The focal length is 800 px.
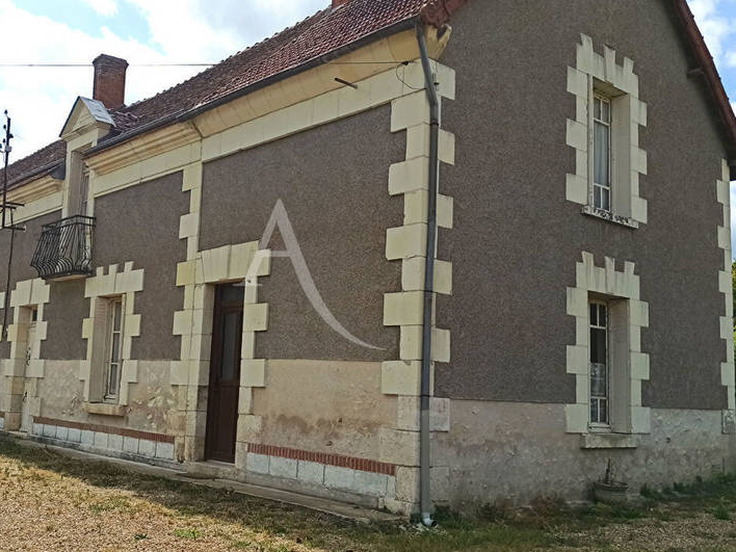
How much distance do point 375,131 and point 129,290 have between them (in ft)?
17.1

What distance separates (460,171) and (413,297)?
1.38 metres

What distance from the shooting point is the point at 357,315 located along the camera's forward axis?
7.69 meters

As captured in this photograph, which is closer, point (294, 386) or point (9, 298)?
point (294, 386)

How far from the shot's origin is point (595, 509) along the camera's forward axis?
8.26 metres

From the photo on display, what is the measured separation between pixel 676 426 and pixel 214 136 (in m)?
6.77

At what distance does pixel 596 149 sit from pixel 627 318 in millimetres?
2078

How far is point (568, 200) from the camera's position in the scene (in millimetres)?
8845

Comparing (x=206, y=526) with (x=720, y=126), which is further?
(x=720, y=126)

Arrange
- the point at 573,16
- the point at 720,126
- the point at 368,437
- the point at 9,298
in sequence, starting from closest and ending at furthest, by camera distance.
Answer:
1. the point at 368,437
2. the point at 573,16
3. the point at 720,126
4. the point at 9,298

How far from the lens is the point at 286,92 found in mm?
8766

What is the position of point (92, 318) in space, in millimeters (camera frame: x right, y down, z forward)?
(-4273, 660, 12103)

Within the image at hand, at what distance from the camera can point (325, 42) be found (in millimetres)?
8906

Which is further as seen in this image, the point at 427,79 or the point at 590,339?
the point at 590,339

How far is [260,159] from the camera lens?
9.26 metres

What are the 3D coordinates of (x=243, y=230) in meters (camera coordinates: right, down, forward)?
(-1.47, -0.54, 9.36)

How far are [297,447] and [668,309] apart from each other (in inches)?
200

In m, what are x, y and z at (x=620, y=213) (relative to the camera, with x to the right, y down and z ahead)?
(3.02, -0.75, 9.87)

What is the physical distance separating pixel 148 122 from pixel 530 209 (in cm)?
677

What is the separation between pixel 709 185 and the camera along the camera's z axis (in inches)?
448

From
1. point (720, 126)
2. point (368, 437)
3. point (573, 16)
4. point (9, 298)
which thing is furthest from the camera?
point (9, 298)

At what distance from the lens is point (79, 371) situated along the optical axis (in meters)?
12.3

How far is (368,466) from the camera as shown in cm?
734
